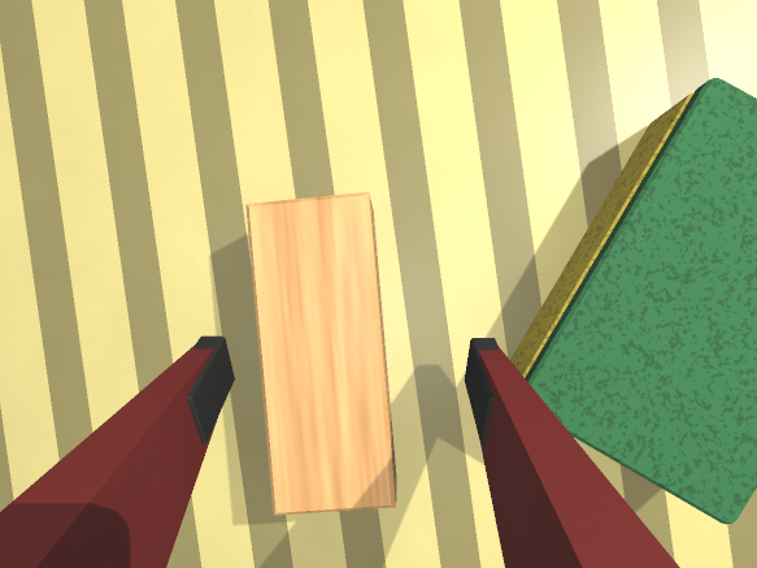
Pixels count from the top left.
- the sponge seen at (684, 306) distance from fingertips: 10.4cm
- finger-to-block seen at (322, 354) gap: 1.2cm
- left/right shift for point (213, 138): 5.3cm to the left
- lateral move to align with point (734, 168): 11.5cm to the right
